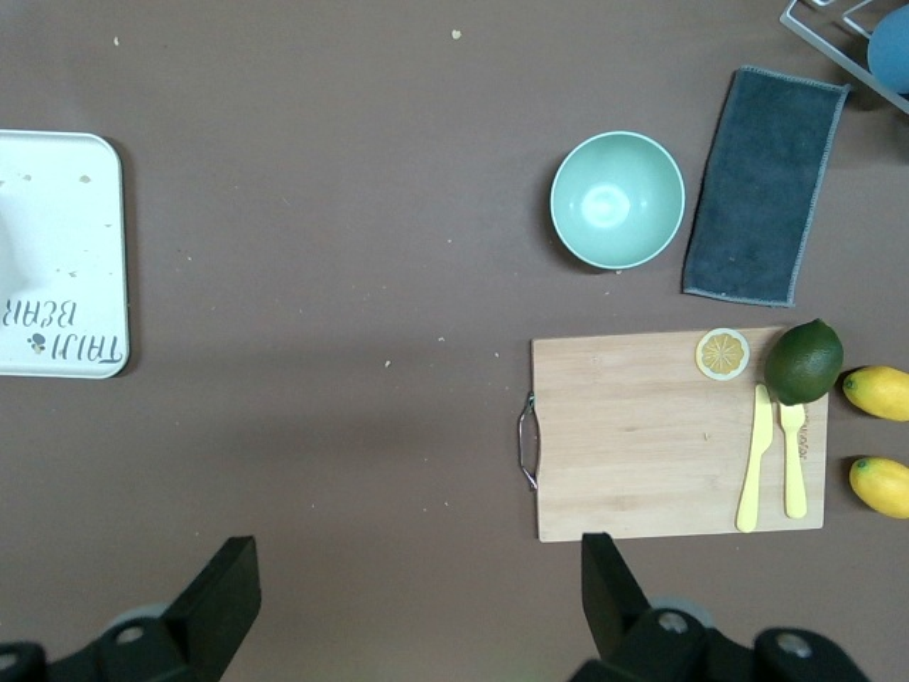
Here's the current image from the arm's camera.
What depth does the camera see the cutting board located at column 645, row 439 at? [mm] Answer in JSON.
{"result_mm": 613}
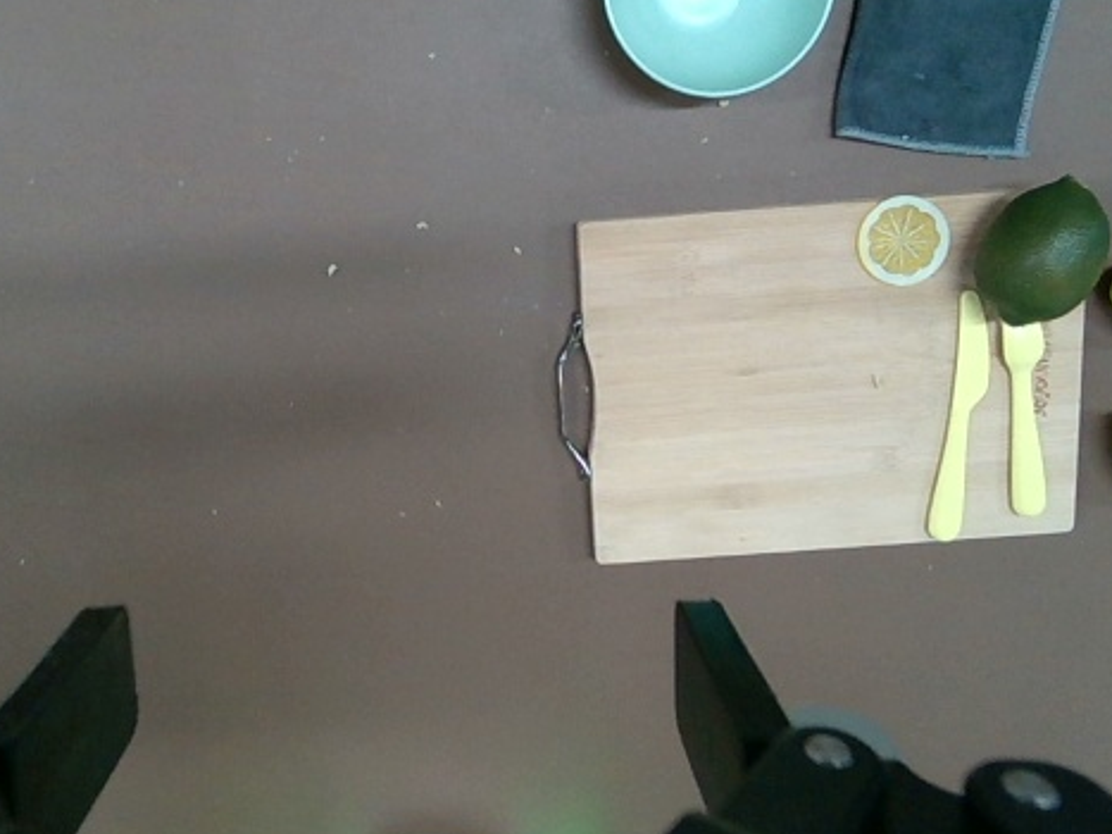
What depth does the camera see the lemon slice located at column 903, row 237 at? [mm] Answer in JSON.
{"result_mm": 585}
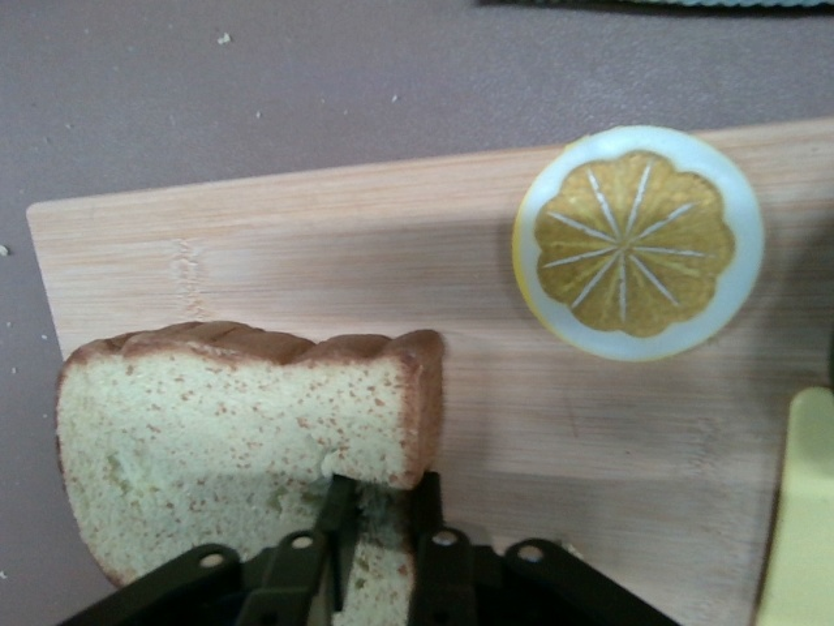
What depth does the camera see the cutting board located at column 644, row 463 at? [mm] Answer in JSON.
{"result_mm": 140}
